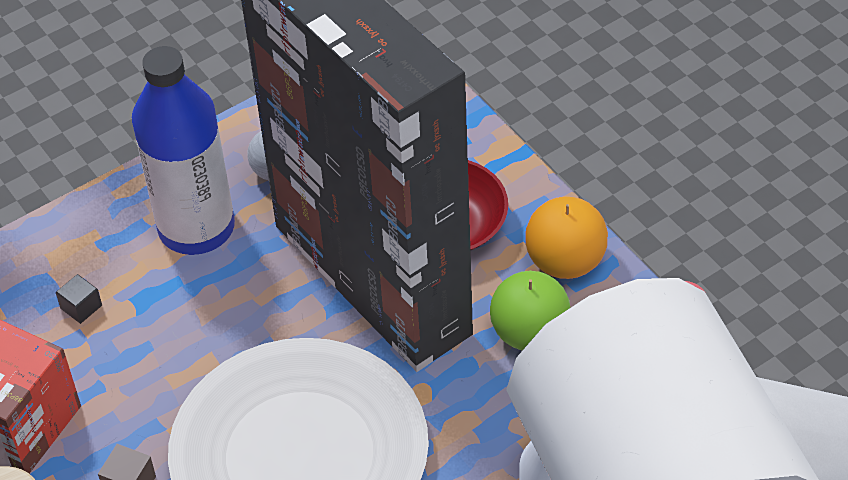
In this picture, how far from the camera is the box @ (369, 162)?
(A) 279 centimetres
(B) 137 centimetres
B
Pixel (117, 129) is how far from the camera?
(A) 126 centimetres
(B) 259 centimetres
B
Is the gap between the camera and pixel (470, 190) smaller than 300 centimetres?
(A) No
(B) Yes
B
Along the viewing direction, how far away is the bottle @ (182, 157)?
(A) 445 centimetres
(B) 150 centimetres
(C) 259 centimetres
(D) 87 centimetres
B
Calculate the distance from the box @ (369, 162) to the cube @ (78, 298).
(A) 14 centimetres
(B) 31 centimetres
B
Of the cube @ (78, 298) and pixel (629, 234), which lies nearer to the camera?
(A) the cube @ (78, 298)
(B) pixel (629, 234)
A
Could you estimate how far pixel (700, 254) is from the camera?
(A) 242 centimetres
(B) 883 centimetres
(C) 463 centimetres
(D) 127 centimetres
A
